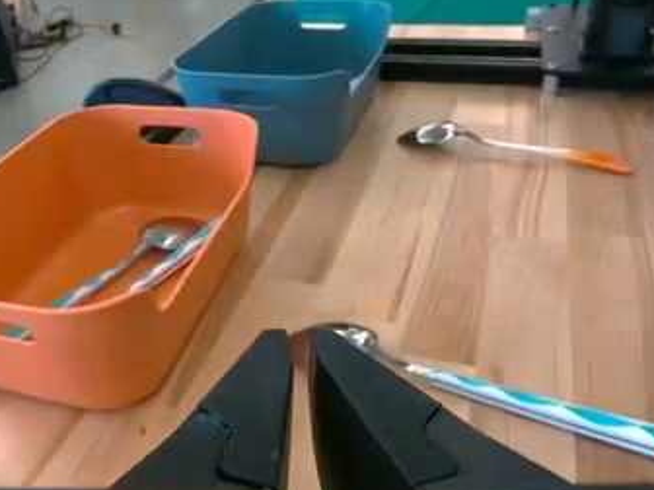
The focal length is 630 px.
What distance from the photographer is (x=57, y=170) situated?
0.403 metres

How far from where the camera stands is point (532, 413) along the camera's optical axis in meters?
0.297

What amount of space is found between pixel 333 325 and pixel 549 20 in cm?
50.5

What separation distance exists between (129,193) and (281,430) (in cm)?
40.0

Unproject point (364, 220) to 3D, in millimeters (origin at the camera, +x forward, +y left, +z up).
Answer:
(438, -24, 16)

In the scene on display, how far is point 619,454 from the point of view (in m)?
0.284

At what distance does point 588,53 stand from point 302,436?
18.59 inches

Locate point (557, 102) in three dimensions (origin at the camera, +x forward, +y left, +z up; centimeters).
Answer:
(58.4, -19.9, 12.5)

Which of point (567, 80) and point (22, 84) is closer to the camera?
point (567, 80)

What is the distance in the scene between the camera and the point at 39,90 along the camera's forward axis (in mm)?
2977

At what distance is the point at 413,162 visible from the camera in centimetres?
50.3

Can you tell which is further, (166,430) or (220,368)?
(220,368)

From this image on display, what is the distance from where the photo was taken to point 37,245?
1.268ft

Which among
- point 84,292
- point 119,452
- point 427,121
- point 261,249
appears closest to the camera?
point 119,452

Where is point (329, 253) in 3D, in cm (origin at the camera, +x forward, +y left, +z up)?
(40.6, 0.0, -0.6)

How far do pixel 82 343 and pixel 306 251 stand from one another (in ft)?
0.588

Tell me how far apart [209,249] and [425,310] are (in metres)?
0.125

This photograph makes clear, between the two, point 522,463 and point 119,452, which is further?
point 119,452

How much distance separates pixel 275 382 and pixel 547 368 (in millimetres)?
271

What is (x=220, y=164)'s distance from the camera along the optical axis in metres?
0.413

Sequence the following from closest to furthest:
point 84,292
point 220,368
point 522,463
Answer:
point 522,463 → point 220,368 → point 84,292

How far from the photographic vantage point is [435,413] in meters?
0.075

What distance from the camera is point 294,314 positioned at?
360 mm
